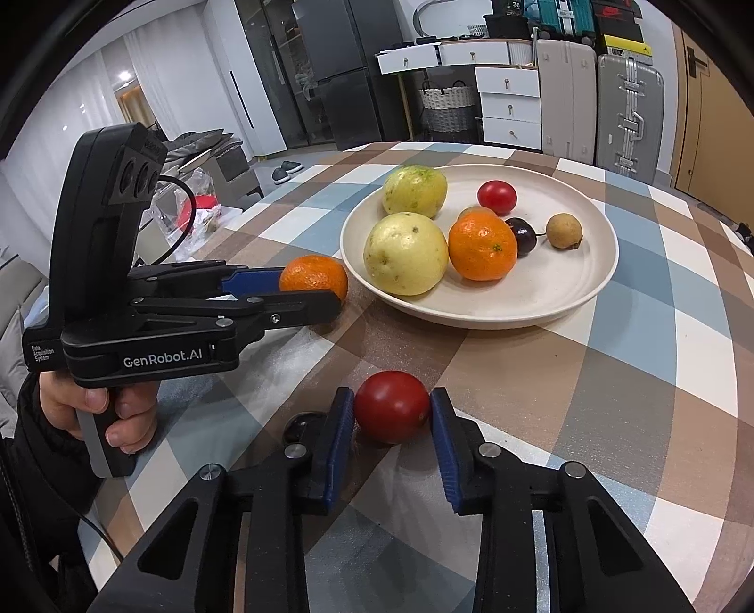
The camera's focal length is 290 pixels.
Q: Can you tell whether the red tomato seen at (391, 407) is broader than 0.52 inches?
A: Yes
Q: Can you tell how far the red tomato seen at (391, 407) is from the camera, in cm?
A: ~10.7 centimeters
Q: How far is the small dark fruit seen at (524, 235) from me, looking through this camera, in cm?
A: ~16.4 centimeters
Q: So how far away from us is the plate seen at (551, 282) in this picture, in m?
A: ~0.161 meters
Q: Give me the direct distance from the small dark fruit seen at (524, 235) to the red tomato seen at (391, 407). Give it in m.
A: ~0.136 meters
